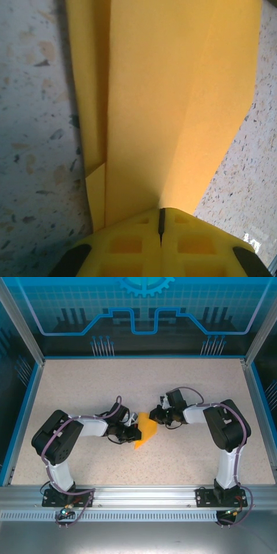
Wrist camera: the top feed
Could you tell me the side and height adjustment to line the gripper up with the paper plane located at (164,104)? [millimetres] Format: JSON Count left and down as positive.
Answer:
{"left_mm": -1, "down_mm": -48}
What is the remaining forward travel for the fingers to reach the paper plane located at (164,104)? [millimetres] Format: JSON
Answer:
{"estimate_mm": 8}
